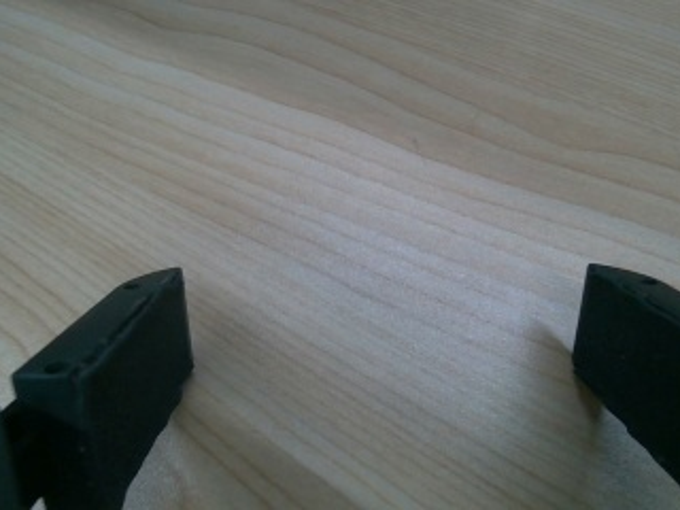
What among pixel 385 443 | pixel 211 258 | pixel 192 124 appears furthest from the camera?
pixel 192 124

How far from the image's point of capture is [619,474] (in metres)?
0.094

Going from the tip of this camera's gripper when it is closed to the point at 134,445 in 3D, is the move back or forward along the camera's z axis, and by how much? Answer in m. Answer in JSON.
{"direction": "back", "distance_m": 0.044}

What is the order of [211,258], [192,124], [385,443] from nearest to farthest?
[385,443] → [211,258] → [192,124]

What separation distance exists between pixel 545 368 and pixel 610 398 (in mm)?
24

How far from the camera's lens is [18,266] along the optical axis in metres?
0.116

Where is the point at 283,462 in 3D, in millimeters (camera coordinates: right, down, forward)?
(-12, 43, 95)

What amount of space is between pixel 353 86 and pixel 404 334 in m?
0.082

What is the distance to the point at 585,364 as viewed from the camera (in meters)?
0.098

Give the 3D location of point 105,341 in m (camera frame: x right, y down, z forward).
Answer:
(-0.032, 0.012, 0.063)

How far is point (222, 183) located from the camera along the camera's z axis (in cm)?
12.8

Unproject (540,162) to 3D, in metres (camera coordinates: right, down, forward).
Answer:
(0.058, -0.027, 0.132)

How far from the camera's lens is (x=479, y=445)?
0.097m

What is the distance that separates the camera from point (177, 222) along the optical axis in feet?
0.401

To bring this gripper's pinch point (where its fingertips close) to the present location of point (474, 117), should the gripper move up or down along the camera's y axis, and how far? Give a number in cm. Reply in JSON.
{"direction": "up", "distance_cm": 4.8}

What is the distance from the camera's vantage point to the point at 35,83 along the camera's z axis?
0.146 m

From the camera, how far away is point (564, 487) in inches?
3.66

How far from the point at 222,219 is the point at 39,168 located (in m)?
0.056

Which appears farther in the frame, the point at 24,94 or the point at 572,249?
the point at 24,94

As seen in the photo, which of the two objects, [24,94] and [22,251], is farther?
[24,94]

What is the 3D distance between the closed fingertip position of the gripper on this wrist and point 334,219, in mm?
22

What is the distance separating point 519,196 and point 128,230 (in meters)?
0.105

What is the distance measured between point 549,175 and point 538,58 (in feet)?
0.160

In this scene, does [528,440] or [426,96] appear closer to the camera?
[528,440]

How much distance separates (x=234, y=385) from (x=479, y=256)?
67 millimetres

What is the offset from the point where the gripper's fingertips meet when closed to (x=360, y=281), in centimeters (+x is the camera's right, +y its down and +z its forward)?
(-0.5, 0.0, 0.2)

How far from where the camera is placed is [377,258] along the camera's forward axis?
4.62 inches
